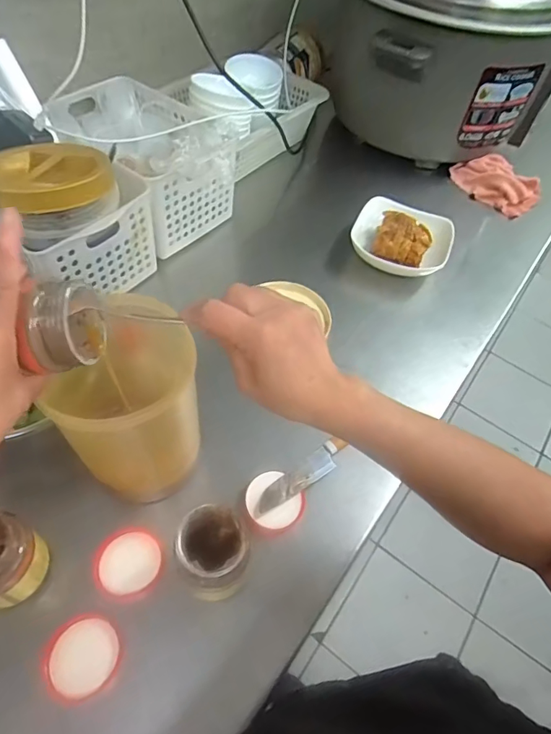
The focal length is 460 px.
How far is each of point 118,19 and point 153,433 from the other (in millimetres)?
682

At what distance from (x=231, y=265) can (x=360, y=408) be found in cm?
56.6

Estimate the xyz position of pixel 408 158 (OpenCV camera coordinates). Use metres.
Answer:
(0.258, -0.404, 0.894)

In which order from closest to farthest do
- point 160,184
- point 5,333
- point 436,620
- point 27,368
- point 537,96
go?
1. point 5,333
2. point 27,368
3. point 160,184
4. point 537,96
5. point 436,620

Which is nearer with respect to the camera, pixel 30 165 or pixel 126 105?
pixel 30 165

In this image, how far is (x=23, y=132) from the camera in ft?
1.82

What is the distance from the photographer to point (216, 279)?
79.8cm

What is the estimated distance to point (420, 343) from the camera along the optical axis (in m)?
0.64

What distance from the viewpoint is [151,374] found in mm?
508

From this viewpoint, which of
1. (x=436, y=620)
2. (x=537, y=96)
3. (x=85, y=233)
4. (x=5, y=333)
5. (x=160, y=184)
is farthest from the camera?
(x=436, y=620)

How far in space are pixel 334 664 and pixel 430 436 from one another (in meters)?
1.05

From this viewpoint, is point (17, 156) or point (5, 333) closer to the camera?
point (5, 333)

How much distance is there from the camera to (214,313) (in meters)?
0.30

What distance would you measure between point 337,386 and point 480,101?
2.363 feet

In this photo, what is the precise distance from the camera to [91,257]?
1.832 ft

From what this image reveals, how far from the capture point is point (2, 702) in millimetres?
377

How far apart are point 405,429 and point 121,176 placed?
1.548ft

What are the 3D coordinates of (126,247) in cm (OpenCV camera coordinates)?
(-19.2, -15.4, 59.4)

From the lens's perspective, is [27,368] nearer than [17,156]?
Yes

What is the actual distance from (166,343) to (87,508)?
21.4 cm

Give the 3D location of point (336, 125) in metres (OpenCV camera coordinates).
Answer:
(0.128, -0.506, 0.969)

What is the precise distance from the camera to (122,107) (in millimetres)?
736

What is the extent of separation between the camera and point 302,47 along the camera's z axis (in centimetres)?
94.3
